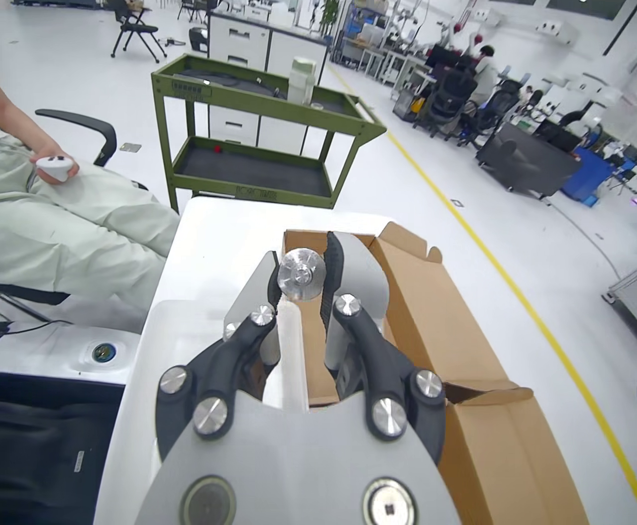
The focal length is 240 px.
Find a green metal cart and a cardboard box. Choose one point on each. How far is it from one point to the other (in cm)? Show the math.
Green metal cart: at (206, 164), depth ≈ 99.7 cm
Cardboard box: at (503, 469), depth ≈ 31.3 cm
Offset across the image ≈ 100.5 cm
Depth offset = 99.7 − 31.3 = 68.4 cm
Straight-line distance = √(offset across the image² + depth offset²) = √(100.5² + 68.4²) = 121.6 cm
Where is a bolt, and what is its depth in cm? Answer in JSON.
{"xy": [348, 305], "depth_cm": 8.9}
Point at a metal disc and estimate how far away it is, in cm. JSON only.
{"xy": [299, 283], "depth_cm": 11.2}
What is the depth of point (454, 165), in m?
3.09
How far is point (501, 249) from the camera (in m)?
1.95
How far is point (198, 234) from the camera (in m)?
0.53
